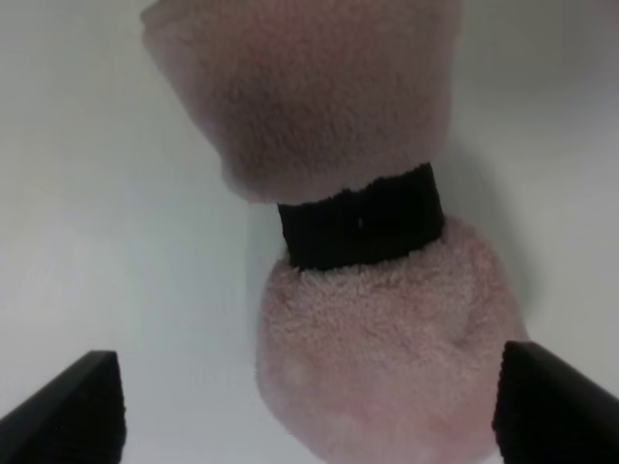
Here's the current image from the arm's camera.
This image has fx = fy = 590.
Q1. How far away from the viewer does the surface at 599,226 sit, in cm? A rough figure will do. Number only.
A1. 26

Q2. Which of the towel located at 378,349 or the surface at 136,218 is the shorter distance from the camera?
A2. towel located at 378,349

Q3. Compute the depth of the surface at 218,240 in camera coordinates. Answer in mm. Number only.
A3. 246

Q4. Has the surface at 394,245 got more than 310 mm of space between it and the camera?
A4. No

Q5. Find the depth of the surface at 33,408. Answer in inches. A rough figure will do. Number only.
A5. 3

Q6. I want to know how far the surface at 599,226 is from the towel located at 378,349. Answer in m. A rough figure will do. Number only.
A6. 0.14

